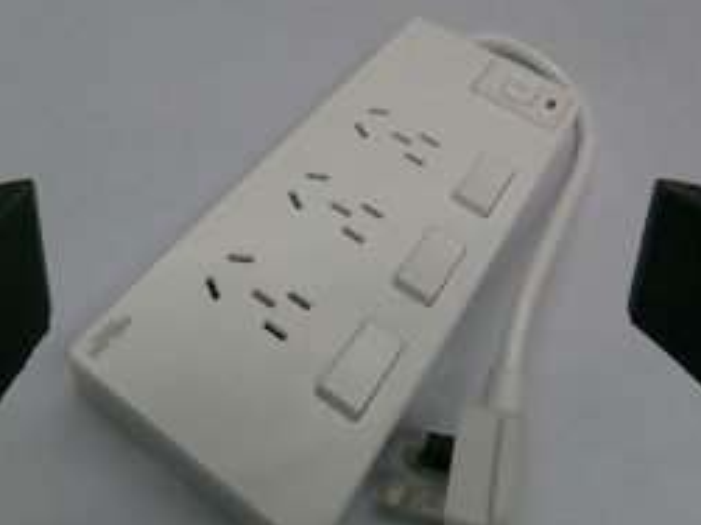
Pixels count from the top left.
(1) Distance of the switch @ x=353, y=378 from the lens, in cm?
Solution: 17.1 cm
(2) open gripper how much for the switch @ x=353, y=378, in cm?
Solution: 1.3 cm
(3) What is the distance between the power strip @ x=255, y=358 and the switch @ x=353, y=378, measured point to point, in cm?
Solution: 2.8 cm
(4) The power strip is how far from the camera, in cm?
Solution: 17.4 cm
